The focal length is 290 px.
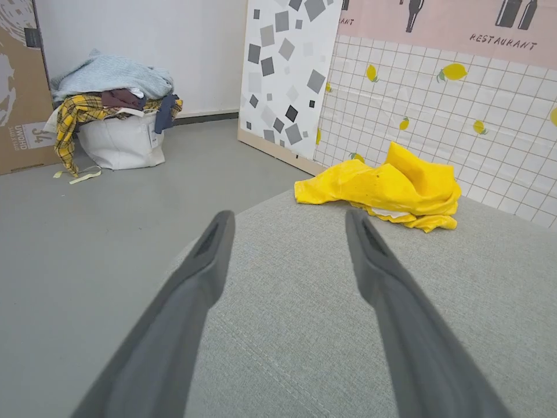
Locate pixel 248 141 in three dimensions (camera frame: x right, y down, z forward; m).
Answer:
(-0.177, -0.392, 1.635)

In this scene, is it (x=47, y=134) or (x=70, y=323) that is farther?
(x=47, y=134)

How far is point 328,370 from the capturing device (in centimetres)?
24.1

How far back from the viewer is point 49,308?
2.187 feet

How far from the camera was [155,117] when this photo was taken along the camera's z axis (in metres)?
1.195

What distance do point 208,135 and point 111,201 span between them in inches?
33.36

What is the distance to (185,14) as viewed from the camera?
1481 millimetres

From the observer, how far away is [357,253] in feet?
0.304

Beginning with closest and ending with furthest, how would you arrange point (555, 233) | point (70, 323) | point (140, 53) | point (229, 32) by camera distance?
1. point (555, 233)
2. point (70, 323)
3. point (140, 53)
4. point (229, 32)

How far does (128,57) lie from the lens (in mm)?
1395

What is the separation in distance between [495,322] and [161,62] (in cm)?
177.3

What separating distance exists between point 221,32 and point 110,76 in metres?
0.893

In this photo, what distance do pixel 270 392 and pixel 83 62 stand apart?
54.60 inches

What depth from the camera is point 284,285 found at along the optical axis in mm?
305

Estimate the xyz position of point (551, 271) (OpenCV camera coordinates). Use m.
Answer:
(0.343, 0.079, 0.343)

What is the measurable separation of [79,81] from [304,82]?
908 millimetres

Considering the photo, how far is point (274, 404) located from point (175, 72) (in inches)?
70.04

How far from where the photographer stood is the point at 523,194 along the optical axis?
86.4 cm

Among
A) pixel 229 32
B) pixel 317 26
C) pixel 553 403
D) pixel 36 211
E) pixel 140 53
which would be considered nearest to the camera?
pixel 553 403

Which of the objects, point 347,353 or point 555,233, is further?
point 555,233

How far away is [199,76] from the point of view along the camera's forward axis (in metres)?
1.728

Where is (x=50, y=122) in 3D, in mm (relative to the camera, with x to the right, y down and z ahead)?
(-892, -339, 1072)

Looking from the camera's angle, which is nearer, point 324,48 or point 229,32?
point 324,48
